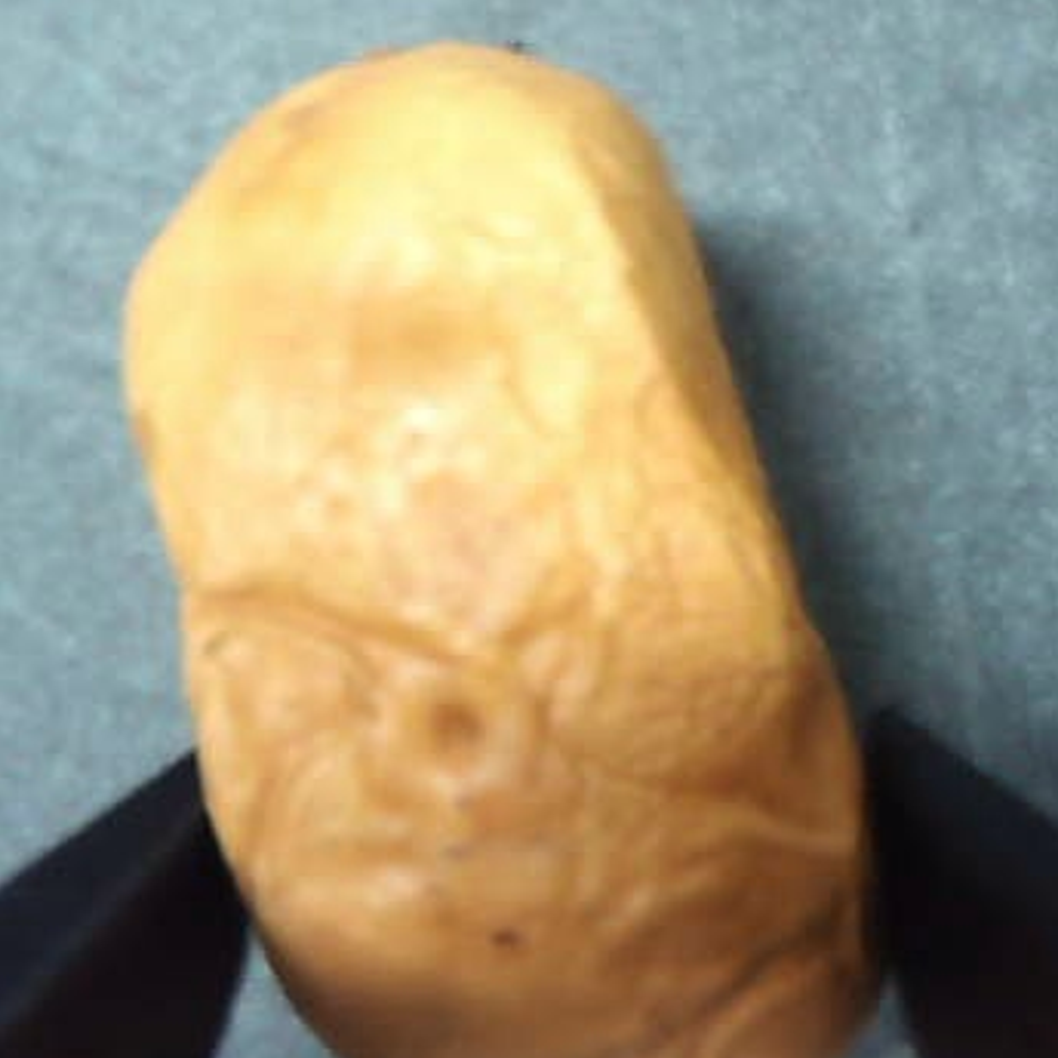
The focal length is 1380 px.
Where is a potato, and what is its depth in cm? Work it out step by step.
Location: (490, 616)
Edge pixels: (191, 705), (773, 515)
Size in the image = sqrt((773 - 191)**2 + (705 - 515)**2) = 612 px
Real size ~ 4.5 cm
Distance from the camera = focal length * real size / size in the image = 1380 * 4.5 / 612 = 10.1 cm
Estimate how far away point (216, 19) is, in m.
0.155
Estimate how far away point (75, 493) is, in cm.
14.9
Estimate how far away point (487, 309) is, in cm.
10.0
